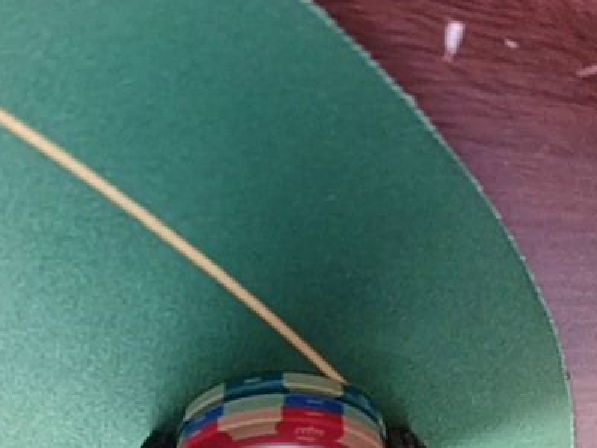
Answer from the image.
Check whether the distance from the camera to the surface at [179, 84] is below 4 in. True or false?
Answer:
True.
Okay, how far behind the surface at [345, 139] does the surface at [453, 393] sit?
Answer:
0.9 in.
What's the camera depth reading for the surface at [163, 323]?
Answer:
3.1 in.
